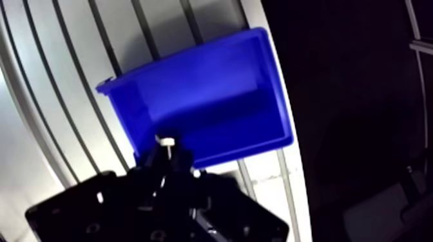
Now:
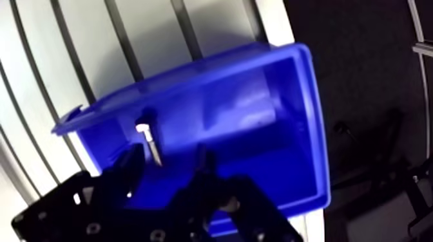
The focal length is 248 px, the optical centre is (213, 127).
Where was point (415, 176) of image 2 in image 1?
[409, 167]
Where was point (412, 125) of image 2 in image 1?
[409, 120]
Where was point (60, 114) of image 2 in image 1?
[92, 87]
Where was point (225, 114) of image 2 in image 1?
[219, 83]
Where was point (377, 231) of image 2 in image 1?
[373, 220]
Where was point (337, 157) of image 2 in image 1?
[335, 149]
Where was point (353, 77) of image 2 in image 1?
[350, 72]
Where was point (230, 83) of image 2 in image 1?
[223, 60]
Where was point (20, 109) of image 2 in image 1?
[55, 83]
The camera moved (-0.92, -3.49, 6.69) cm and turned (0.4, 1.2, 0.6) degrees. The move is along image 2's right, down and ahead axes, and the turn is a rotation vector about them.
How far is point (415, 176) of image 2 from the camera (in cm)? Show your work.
Match in image 1: (409, 167)
Lens distortion: too large to triangulate
Depth by eye ~ 74.1 cm
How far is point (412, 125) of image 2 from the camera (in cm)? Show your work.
Match in image 1: (409, 120)
Lens distortion: too large to triangulate
Depth by eye ~ 113.5 cm
